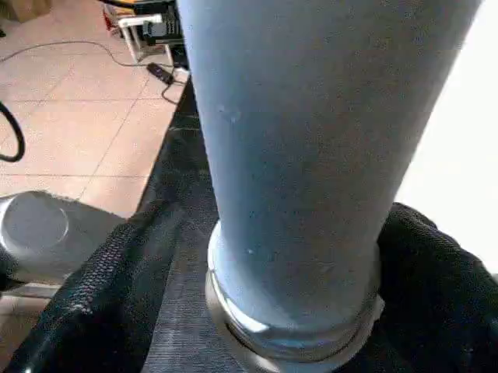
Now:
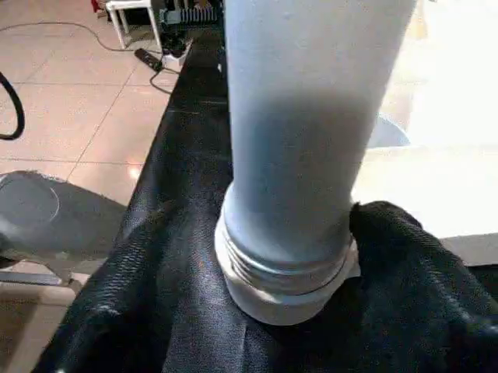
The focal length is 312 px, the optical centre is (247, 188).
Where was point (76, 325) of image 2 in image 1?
on the gripper
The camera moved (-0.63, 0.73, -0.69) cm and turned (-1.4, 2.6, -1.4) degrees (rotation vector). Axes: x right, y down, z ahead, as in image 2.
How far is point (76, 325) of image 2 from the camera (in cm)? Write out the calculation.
In image 1: it moves with the camera, so can't triangulate
Depth by eye ≈ 6.1 cm
